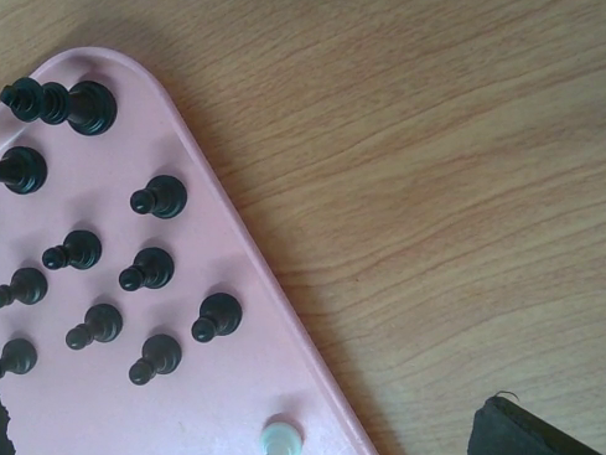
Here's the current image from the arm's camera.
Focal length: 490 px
In the gripper's frame, the white pawn at (x=281, y=441) sits relative to its pointing line, up or down, at 7 centimeters down.
To be level with the white pawn at (x=281, y=441), the gripper must still advance 6 centimeters.
Relative to the gripper, the white pawn at (x=281, y=441) is on the right.
